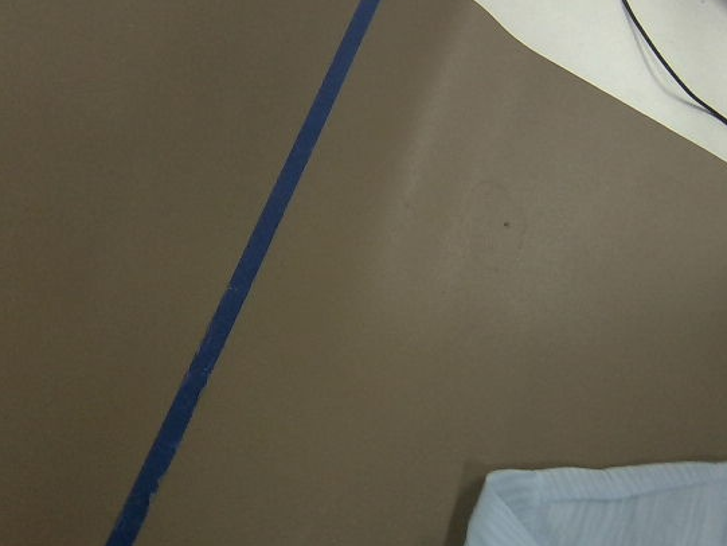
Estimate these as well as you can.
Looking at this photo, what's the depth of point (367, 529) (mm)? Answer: 291 millimeters
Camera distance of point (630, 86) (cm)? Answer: 54.2 centimeters
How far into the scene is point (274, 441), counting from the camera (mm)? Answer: 287 millimeters
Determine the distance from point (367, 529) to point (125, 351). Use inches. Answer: 5.3 inches
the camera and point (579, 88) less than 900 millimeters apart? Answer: yes
